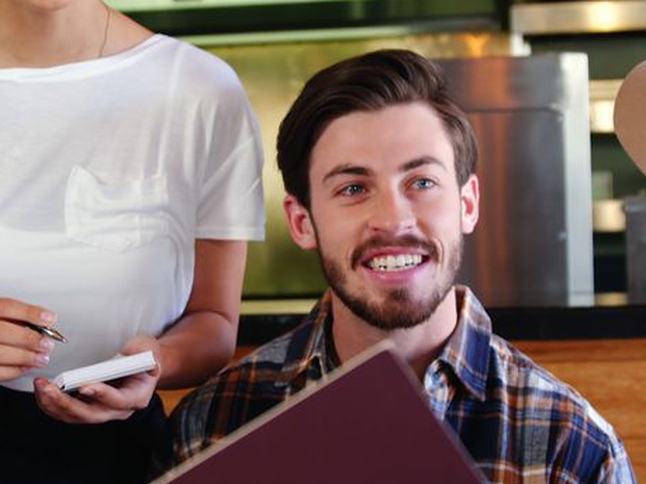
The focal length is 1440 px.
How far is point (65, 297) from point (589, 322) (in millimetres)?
1405

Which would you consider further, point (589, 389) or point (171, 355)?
point (589, 389)

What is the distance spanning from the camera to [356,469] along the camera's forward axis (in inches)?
30.5

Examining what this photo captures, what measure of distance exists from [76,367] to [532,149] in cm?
308

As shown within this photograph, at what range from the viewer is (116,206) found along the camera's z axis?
1.61 m

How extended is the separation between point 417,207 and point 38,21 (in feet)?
1.56

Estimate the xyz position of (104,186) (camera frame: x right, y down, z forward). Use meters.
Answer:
(-0.24, -0.06, 1.61)

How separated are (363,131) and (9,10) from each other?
0.42 meters

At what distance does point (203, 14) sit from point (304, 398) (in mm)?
4338

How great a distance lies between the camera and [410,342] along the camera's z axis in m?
1.63

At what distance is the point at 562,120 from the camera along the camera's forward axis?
14.8 feet

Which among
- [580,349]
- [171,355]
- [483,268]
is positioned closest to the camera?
[171,355]

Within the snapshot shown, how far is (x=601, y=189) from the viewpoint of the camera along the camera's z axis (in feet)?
17.4

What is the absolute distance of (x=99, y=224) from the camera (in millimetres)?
1603

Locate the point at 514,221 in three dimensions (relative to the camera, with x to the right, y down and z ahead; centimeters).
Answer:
(59, -6, 442)

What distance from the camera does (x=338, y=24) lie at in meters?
4.91

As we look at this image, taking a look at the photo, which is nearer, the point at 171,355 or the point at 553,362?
the point at 171,355

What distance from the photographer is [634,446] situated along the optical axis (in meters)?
2.75

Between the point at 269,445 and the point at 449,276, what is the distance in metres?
0.88

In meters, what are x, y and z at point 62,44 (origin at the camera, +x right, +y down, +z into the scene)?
(-0.30, -0.23, 1.64)

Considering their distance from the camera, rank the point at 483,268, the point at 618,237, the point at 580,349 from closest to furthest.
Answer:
the point at 580,349
the point at 483,268
the point at 618,237

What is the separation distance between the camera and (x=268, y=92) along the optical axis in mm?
5341
